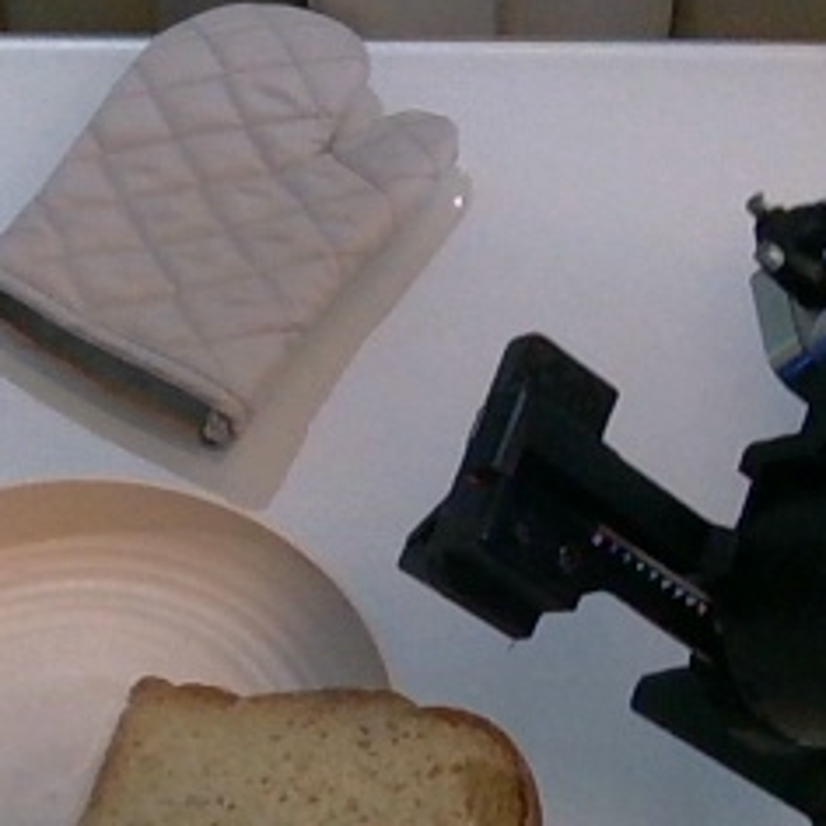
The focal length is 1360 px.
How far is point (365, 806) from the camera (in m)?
0.386
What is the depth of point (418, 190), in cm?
61.9
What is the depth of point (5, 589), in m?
0.485
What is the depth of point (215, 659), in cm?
47.7
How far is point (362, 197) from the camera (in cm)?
60.7
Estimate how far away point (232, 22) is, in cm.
68.8
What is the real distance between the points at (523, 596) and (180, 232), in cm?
35.2
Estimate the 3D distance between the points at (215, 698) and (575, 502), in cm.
18.7
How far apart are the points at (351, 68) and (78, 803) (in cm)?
40.9
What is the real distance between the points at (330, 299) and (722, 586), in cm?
31.7
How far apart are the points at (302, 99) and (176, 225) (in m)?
0.115
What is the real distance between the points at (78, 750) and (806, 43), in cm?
63.5
